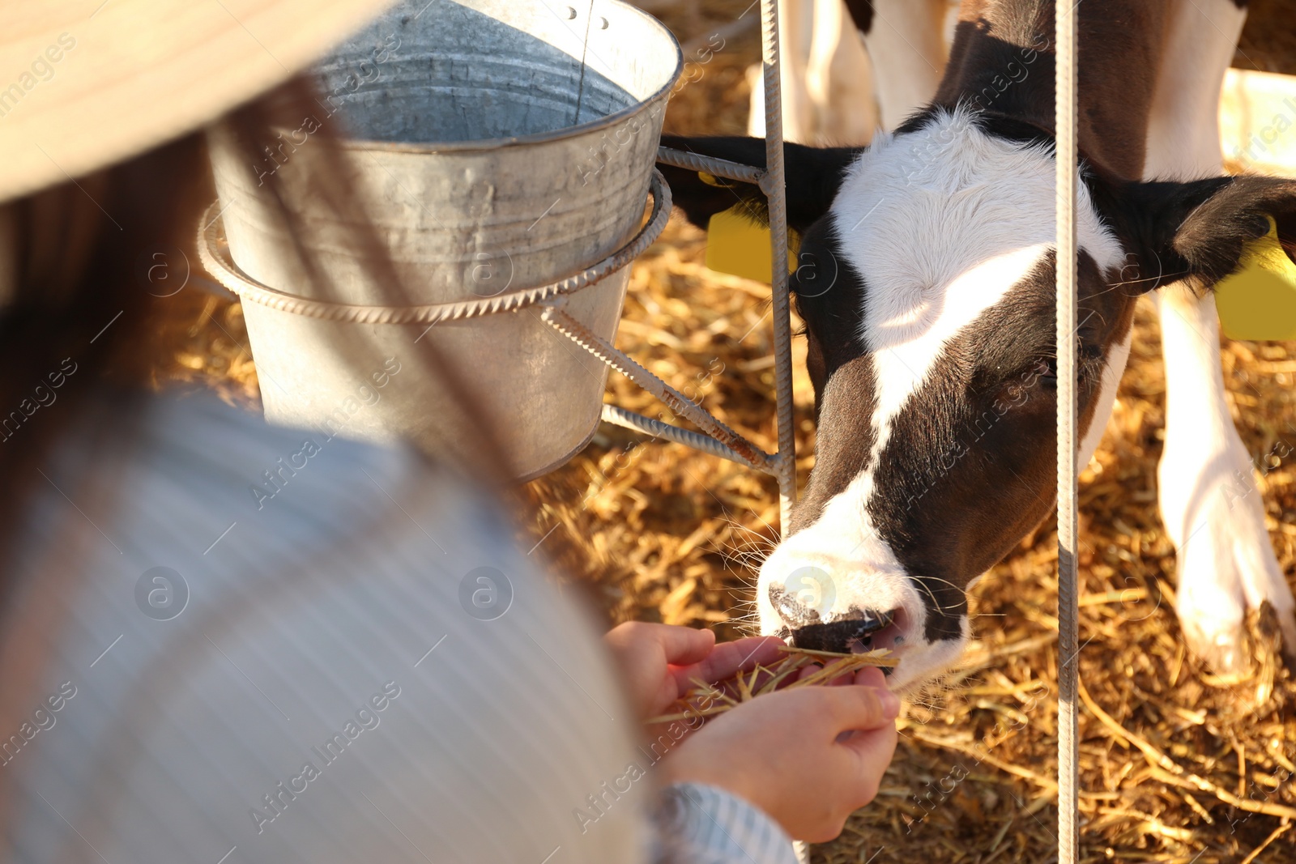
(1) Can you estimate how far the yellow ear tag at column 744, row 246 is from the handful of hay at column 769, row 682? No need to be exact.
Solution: 37 cm
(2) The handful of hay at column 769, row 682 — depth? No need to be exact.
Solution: 81 cm
